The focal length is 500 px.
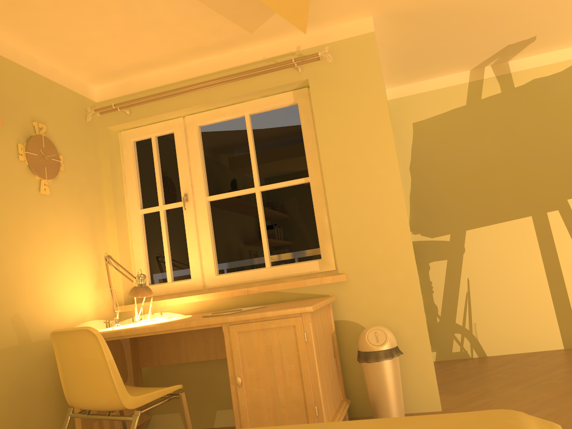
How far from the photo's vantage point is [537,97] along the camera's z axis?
162 inches

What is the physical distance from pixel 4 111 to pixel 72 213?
2.33 feet

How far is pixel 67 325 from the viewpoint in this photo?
2884mm

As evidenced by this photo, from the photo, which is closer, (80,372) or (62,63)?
(80,372)

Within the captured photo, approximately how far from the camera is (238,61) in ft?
10.9

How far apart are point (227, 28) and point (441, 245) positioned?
250 cm

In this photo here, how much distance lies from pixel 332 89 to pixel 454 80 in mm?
1709

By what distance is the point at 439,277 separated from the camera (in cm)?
420

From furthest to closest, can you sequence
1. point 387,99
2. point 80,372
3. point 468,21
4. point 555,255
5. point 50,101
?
1. point 387,99
2. point 555,255
3. point 468,21
4. point 50,101
5. point 80,372

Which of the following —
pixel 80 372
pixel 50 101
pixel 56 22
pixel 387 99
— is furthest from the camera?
pixel 387 99

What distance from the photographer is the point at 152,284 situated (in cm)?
350

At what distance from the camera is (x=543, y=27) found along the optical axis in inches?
143

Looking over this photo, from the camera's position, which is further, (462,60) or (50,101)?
(462,60)

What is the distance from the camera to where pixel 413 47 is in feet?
12.0

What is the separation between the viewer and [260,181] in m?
3.36

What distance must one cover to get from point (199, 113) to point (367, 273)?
1.62 meters

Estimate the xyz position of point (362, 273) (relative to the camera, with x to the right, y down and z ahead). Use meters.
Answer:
(0.46, 0.35, 2.98)

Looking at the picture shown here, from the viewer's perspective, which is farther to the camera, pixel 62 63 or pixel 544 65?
pixel 544 65

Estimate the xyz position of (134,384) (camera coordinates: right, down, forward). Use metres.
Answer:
(-0.96, 1.07, 3.13)

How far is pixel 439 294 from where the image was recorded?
4186mm

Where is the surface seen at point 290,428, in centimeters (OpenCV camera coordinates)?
(1, 64, 147)

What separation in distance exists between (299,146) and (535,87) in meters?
2.24

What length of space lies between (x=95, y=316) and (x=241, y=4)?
2.09 meters
